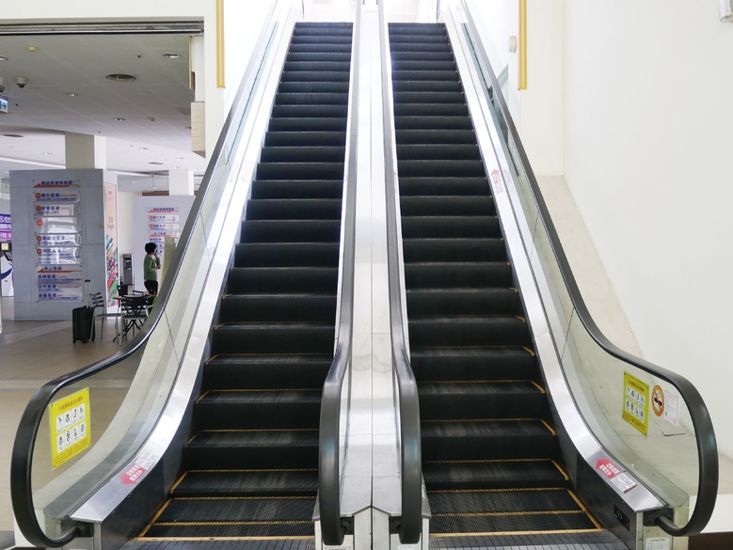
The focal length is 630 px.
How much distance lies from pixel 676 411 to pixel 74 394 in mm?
2754

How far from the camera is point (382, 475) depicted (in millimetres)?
3233

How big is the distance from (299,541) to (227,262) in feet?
8.66

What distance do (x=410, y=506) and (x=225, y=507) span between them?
1465 mm

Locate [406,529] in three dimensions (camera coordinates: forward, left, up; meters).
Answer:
(2.54, -0.17, -1.04)

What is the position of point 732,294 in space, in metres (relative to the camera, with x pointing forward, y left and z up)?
(3.33, -2.00, -0.11)

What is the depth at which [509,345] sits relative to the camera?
4.63 metres

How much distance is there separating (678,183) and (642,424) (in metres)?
1.67

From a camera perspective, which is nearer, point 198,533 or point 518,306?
point 198,533

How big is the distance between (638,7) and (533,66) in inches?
70.3

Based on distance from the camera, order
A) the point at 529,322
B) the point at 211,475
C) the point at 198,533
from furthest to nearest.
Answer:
1. the point at 529,322
2. the point at 211,475
3. the point at 198,533

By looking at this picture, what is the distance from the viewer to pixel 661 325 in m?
4.14

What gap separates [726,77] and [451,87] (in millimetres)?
4649

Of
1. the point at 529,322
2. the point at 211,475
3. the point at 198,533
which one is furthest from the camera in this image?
the point at 529,322

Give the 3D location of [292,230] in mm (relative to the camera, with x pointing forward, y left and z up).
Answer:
(5662, 653, 390)

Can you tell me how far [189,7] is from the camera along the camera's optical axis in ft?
19.5

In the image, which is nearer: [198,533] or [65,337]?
[198,533]

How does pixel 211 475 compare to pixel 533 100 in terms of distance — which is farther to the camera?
pixel 533 100

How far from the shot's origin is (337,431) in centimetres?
259

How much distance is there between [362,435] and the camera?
11.7 ft

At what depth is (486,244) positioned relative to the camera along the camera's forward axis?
5.34 m

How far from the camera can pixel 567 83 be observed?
19.8 feet

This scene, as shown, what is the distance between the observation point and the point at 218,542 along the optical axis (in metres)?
3.13
